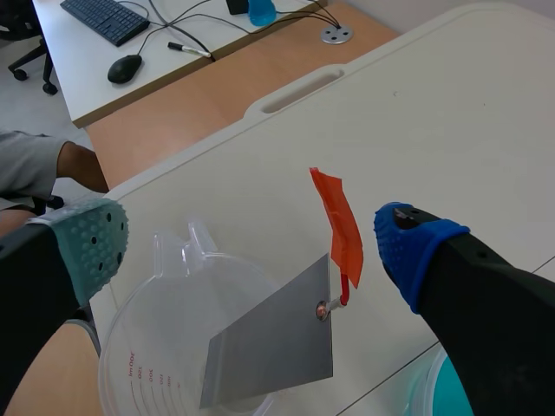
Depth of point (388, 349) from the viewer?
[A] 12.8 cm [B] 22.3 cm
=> [B]
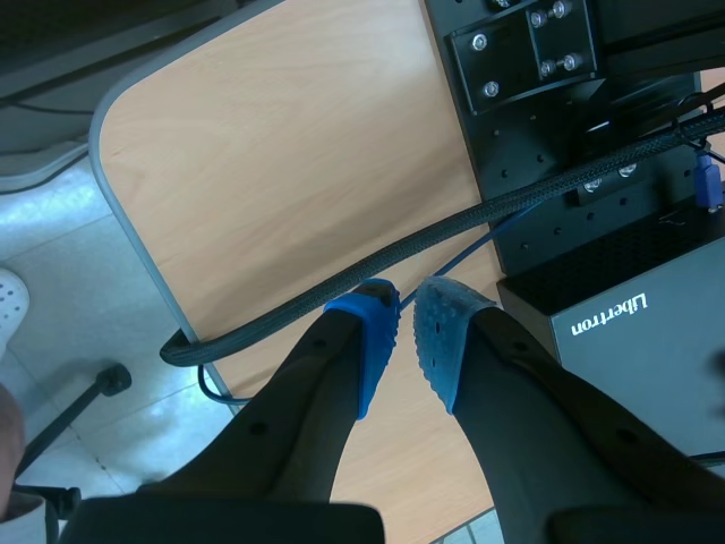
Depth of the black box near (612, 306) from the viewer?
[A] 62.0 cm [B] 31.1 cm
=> [B]
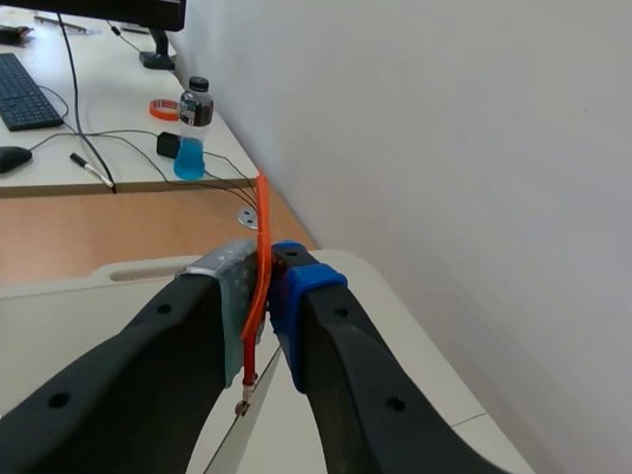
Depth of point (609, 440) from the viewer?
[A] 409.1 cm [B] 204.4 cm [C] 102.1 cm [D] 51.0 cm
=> [D]
